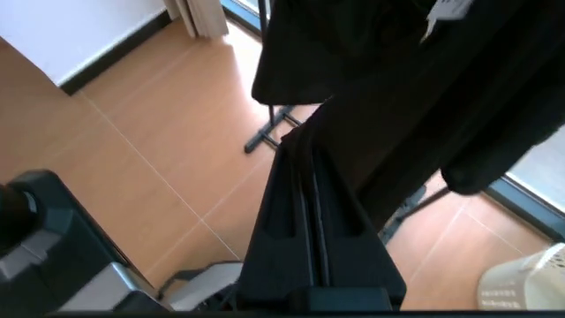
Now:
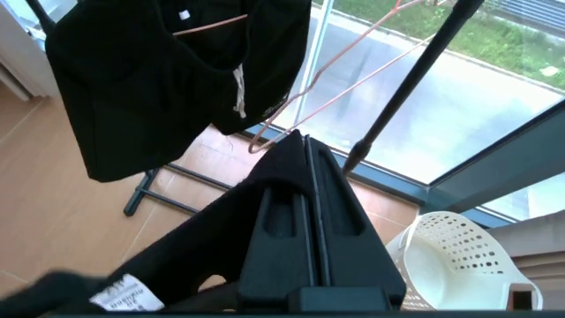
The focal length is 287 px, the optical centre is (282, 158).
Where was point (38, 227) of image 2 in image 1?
[179, 140]
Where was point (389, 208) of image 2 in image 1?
[511, 230]
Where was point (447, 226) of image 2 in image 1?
out of view
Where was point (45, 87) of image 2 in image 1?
[210, 28]
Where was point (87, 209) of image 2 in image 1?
[217, 137]
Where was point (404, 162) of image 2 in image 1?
[550, 185]
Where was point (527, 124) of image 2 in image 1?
out of view
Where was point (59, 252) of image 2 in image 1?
[190, 164]
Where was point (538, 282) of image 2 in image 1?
out of view
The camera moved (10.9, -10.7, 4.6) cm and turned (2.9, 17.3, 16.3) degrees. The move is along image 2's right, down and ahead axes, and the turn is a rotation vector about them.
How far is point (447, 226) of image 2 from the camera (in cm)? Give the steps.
Match in image 1: out of view, so can't triangulate
Depth by eye ≈ 118.2 cm
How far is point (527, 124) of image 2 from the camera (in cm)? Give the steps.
Match in image 1: out of view, so can't triangulate
Depth by eye ≈ 93.7 cm
